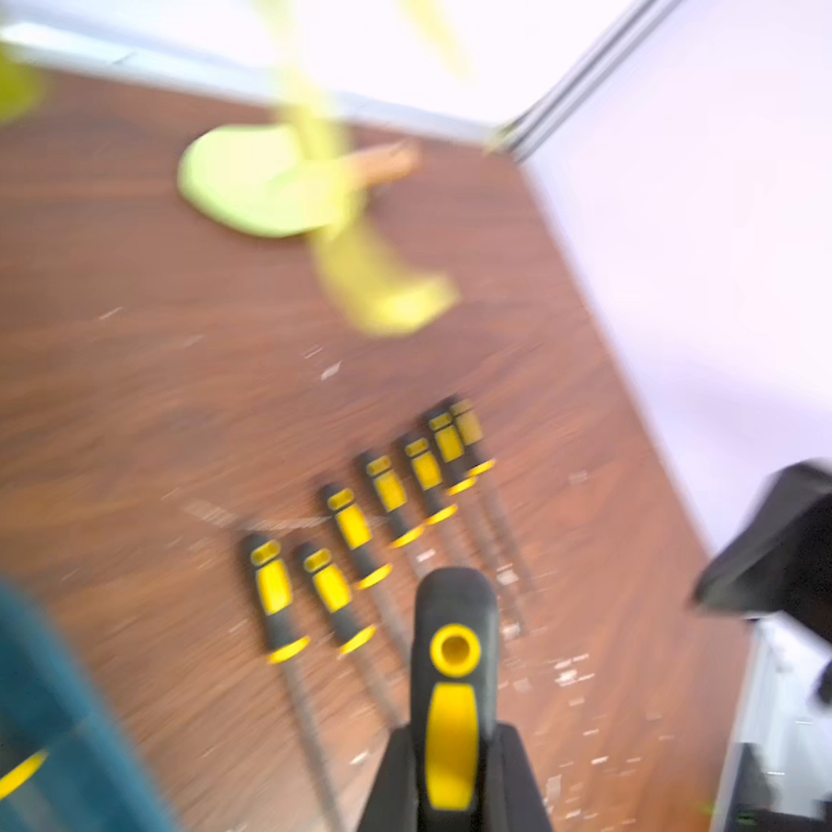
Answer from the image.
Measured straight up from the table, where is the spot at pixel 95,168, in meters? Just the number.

0.000

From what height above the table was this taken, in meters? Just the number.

0.256

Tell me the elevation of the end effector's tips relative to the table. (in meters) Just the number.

0.173

